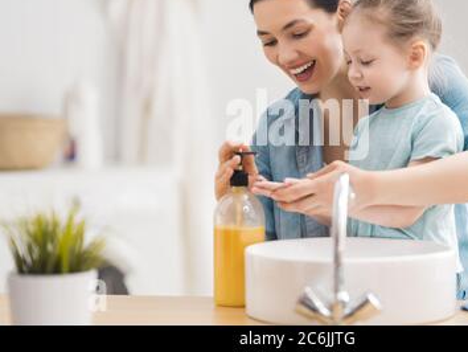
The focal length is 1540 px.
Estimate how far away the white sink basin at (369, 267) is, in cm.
196.1
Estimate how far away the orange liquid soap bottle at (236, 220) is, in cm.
210.9
